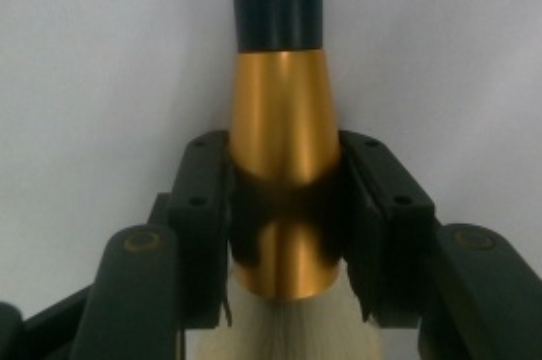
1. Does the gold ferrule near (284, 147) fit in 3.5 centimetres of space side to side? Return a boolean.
True
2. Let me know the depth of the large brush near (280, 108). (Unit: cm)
7.6 centimetres.
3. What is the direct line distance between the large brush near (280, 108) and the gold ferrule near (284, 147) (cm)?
0.7 centimetres.
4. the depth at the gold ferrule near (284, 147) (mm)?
77 millimetres.
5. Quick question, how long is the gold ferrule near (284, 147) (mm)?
43 millimetres.
